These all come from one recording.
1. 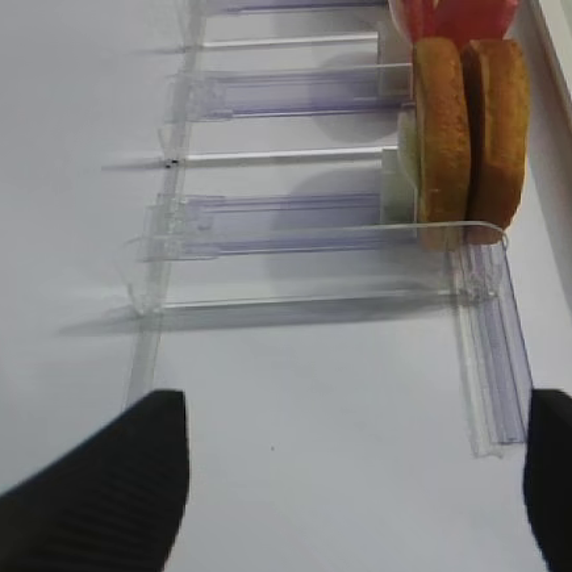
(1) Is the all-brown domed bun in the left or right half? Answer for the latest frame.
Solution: right
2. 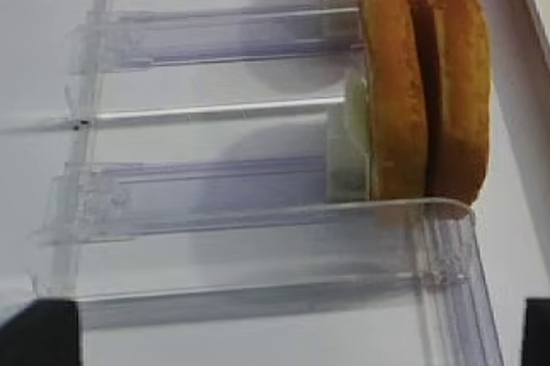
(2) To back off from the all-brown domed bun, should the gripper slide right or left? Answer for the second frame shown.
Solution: left
